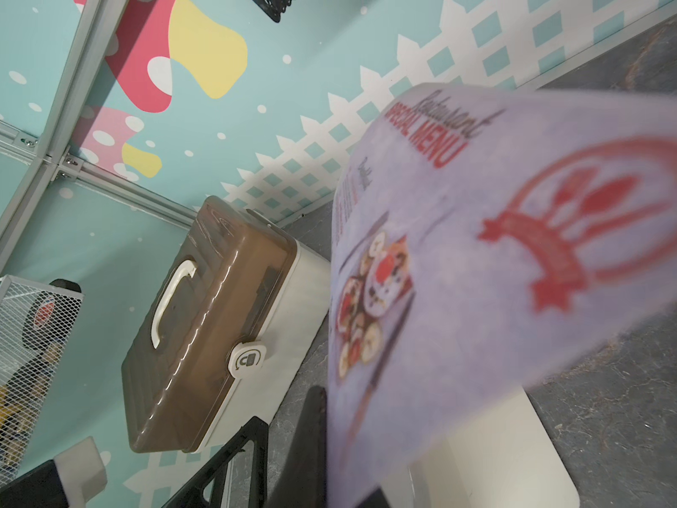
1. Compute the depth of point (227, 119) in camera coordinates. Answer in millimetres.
about 474 millimetres
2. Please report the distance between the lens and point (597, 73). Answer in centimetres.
about 36.4 centimetres
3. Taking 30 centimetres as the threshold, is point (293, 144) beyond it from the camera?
yes
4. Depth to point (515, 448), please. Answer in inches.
about 11.9 inches
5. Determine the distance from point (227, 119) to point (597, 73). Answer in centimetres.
about 52.7 centimetres
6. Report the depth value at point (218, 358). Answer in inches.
about 15.3 inches
